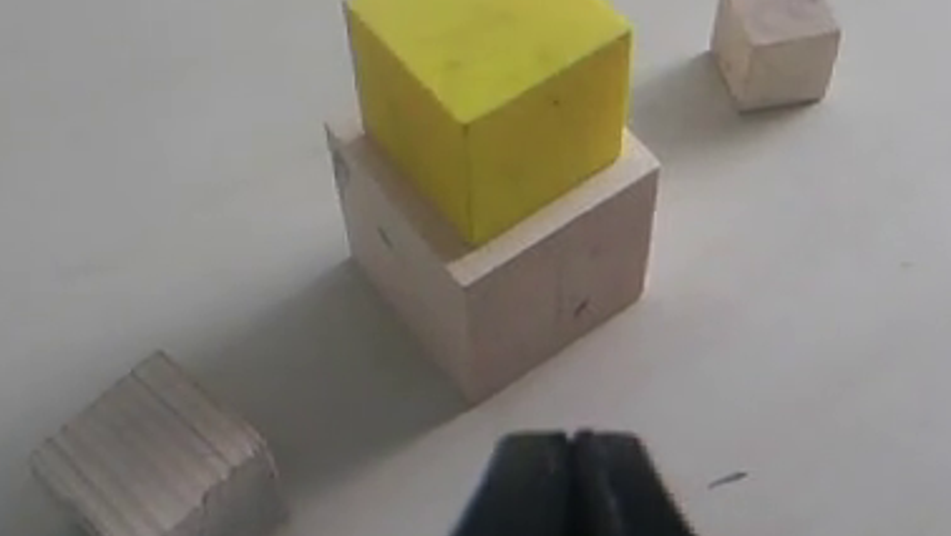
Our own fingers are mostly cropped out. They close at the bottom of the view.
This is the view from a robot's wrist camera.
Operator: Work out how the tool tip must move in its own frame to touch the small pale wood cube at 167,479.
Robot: Left by 11.8 centimetres / down by 13.1 centimetres / forward by 20.7 centimetres.
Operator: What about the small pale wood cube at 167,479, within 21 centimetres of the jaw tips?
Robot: No.
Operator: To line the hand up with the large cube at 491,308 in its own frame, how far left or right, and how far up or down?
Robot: Left by 2.6 centimetres / down by 9.7 centimetres.
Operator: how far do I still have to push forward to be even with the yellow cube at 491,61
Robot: 23.0 centimetres.
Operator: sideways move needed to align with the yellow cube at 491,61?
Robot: Left by 2.3 centimetres.
